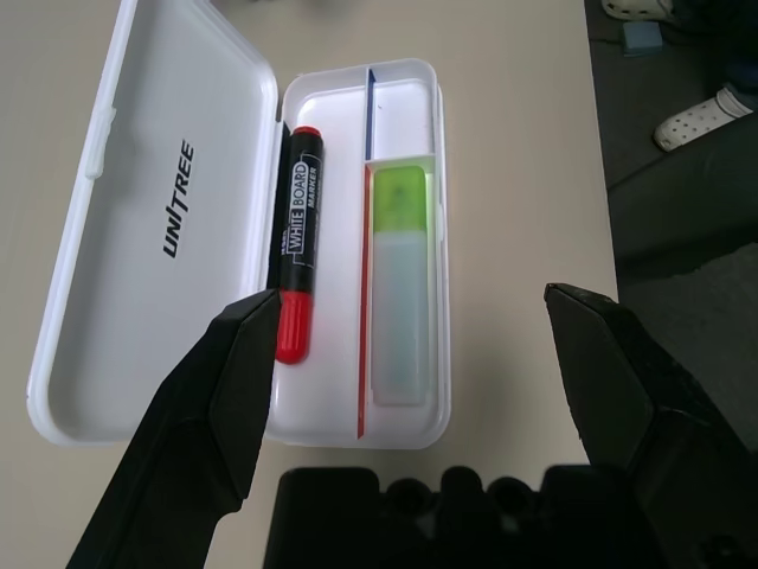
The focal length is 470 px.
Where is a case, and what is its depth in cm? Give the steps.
Location: (172, 237)
Edge pixels: (66, 221), (444, 225)
Apparent size = √((444 - 66)² + (225 - 221)²) = 378 px
Physical size ≈ 14.9 cm
Distance from the camera = focal length · physical size / apparent size = 470 · 14.9 / 378 = 18.5 cm
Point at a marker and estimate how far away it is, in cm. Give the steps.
Location: (301, 234)
Edge pixels: (291, 364), (307, 126)
Apparent size = √((307 - 291)² + (364 - 126)²) = 239 px
Physical size ≈ 12.3 cm
Distance from the camera = focal length · physical size / apparent size = 470 · 12.3 / 239 = 24.2 cm
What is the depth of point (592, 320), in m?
0.098
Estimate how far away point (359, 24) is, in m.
0.281
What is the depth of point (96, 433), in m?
0.154
